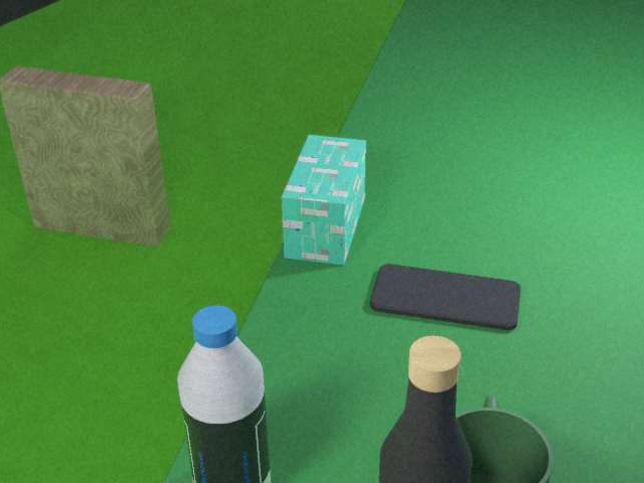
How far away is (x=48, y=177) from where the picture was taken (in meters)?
2.217

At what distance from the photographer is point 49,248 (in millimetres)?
2269

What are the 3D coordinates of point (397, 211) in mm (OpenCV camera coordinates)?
(88, -34, 1041)

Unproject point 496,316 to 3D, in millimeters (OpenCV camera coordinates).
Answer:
(172, 74, 884)

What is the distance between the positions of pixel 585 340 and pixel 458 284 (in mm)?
139

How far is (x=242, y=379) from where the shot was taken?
64.3 centimetres

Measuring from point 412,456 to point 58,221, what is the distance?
1891 mm

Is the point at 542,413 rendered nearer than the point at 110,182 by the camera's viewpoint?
Yes

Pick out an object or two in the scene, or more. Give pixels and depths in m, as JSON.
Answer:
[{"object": "mug", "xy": [505, 446], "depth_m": 0.710}, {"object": "bottle", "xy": [223, 404], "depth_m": 0.640}, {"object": "phone", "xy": [447, 296], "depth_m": 0.909}, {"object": "box", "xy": [324, 199], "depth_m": 0.920}]

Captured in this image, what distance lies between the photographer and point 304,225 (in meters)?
0.942

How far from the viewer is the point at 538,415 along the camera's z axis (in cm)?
79.2

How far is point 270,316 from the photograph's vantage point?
0.901 m

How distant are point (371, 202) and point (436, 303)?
197 millimetres

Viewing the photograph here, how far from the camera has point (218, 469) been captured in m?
0.681

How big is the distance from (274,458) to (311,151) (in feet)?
1.205

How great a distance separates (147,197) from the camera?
2172 mm

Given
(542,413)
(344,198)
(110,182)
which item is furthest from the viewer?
(110,182)
